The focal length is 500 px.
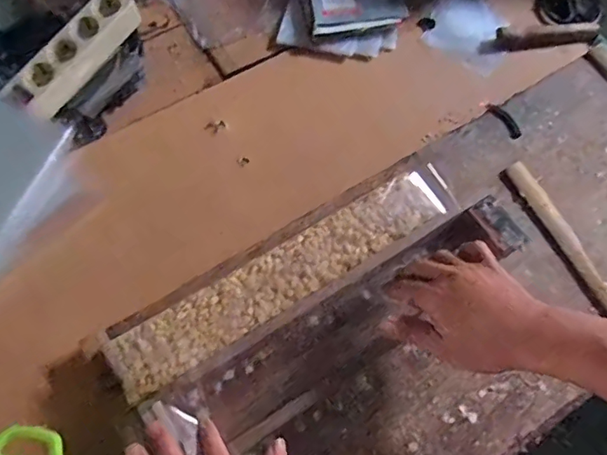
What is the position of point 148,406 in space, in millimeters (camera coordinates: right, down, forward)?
(-144, 167, 463)

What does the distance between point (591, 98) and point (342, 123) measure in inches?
12.82

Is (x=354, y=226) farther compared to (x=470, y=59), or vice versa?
(x=470, y=59)

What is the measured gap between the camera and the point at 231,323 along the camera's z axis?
1.619ft

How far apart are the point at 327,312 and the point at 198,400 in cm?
15.8

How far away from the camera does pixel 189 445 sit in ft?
1.54

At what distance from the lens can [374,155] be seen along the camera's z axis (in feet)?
2.25

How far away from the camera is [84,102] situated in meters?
0.67

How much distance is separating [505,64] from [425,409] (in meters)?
0.48

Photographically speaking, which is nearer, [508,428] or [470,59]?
[508,428]

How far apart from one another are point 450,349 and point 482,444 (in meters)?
0.15

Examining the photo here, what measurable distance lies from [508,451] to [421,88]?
1.560 ft

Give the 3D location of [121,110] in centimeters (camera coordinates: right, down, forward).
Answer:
(-24.8, -15.8, 67.5)

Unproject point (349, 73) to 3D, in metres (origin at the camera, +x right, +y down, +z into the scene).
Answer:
(0.065, -0.217, 0.699)

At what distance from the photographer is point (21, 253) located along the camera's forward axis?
0.59 m

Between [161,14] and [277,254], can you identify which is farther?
[161,14]

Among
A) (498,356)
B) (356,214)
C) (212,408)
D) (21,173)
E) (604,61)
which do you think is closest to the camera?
(498,356)

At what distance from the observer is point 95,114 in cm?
66.6

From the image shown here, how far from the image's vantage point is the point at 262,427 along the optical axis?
49.0 centimetres

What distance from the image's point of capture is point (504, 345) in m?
0.40

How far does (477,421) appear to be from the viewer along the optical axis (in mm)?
499

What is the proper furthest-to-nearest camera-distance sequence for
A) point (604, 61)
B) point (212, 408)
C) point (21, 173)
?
point (604, 61)
point (21, 173)
point (212, 408)

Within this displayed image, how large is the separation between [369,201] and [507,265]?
0.18 m
